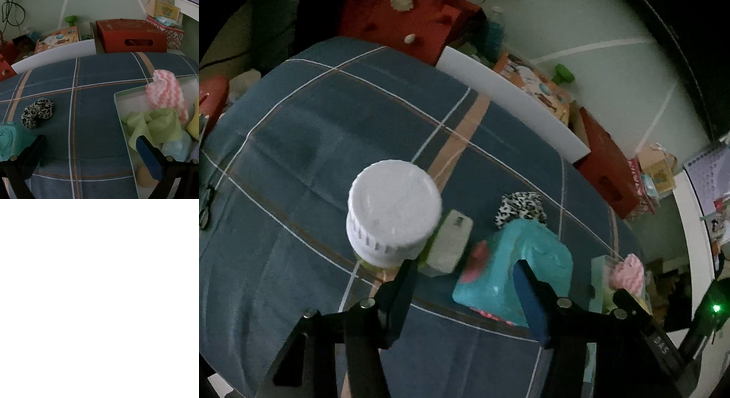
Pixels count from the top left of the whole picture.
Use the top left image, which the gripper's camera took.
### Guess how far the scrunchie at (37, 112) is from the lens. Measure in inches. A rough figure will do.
Close to 8 in.

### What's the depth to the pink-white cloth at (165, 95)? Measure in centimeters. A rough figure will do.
That's 19 cm.

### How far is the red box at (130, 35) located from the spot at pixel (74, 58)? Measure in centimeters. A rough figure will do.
Around 27 cm, point to point.

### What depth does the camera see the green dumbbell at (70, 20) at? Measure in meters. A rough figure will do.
About 0.46 m from the camera.

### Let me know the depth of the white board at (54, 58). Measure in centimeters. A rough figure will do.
38 cm, roughly.

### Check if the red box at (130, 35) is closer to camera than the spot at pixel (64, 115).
No

